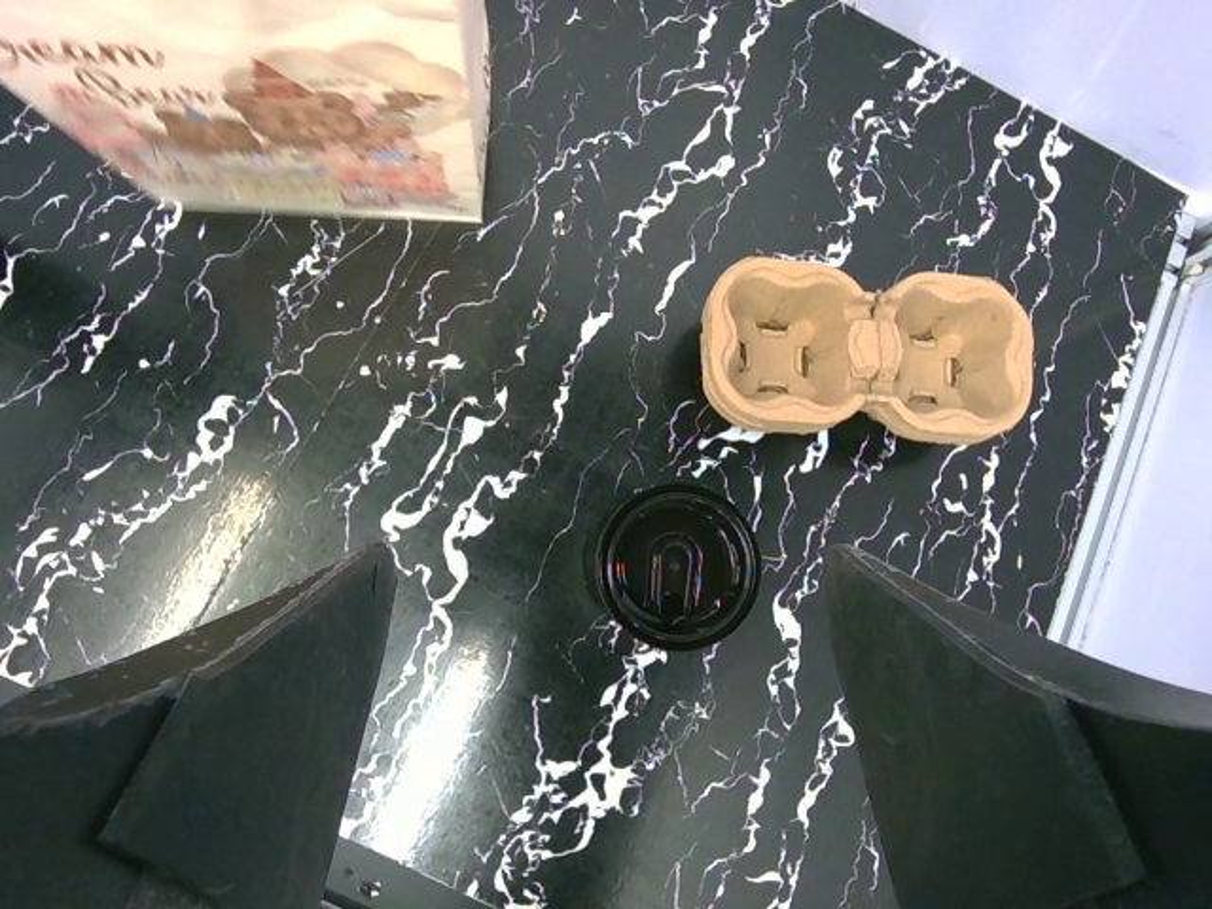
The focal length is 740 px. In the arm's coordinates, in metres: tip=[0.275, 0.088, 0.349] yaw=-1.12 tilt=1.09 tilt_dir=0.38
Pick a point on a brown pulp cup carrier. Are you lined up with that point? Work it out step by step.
Brown pulp cup carrier: at (805, 351)
Going straight down, the gripper lands at: (536, 606)
Gap right in the image: about 0.177 m
Gap up in the image: about 0.169 m
Image right, in the arm's axes = (cos(yaw), sin(yaw)) = (cos(-1.12), sin(-1.12)) = (0.436, -0.900)
Image up, in the arm's axes = (-sin(yaw), cos(yaw)) = (0.900, 0.436)
Move = gap right * image right + gap up * image up = 0.177 * (0.436, -0.900) + 0.169 * (0.900, 0.436) = (0.229, -0.086) m
New position = tip + move = (0.275, 0.088) + (0.229, -0.086) = (0.504, 0.002) m
Distance to move = sqrt(0.229^2 + (-0.086)^2) = 0.245 m
Lined up (within 0.02 m)? 0.245 >= 0.02, so no
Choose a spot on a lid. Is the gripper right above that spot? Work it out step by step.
Lid: at (675, 563)
Going straight down, the gripper lands at: (536, 606)
Gap right in the image: about 0.073 m
Gap up in the image: about 0.022 m
Image right, in the arm's axes = (cos(yaw), sin(yaw)) = (cos(-1.12), sin(-1.12)) = (0.436, -0.900)
Image up, in the arm's axes = (-sin(yaw), cos(yaw)) = (0.900, 0.436)
Move = gap right * image right + gap up * image up = 0.073 * (0.436, -0.900) + 0.022 * (0.900, 0.436) = (0.052, -0.056) m
New position = tip + move = (0.275, 0.088) + (0.052, -0.056) = (0.327, 0.032) m
Distance to move = sqrt(0.052^2 + (-0.056)^2) = 0.076 m
Lined up (within 0.02 m)? 0.076 >= 0.02, so no
